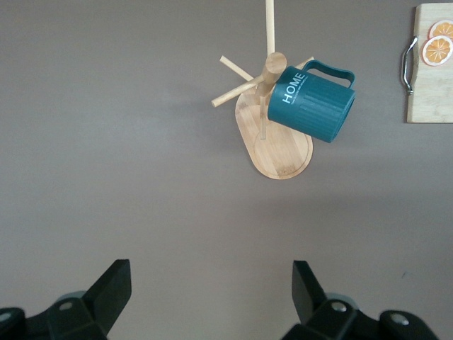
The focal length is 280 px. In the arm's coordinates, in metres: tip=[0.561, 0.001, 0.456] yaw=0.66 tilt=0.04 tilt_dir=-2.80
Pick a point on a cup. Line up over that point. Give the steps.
Cup: pixel (310, 104)
Where the gripper would land: (231, 184)
Error right in the image ~ 0.112 m
Error up in the image ~ 0.135 m
Image right, in the arm's axes = (cos(yaw), sin(yaw)) = (cos(0.66), sin(0.66)) = (0.790, 0.613)
Image up, in the arm's axes = (-sin(yaw), cos(yaw)) = (-0.613, 0.790)
Move = error right * image right + error up * image up = 0.112 * (0.790, 0.613) + 0.135 * (-0.613, 0.790) = (0.006, 0.175) m
Goal = tip + move = (0.561, 0.001) + (0.006, 0.175) = (0.567, 0.176) m
Length of the move = sqrt(0.006**2 + 0.175**2) = 0.175 m
Lined up before moving (within 0.02 m)? 0.175 >= 0.02, so no
